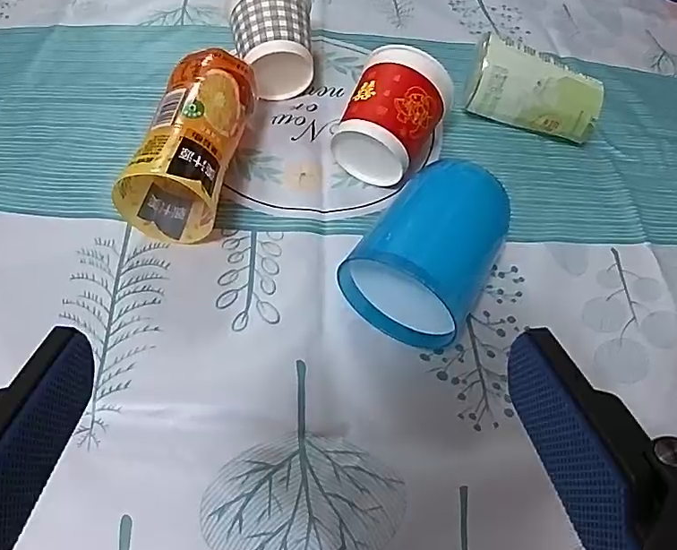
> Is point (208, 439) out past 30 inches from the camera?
No
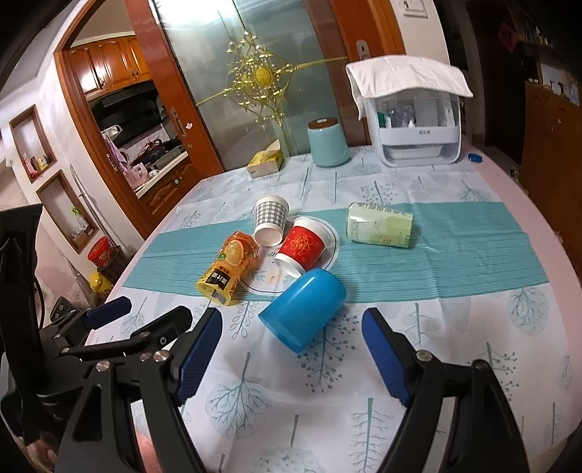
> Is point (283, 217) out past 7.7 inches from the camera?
Yes
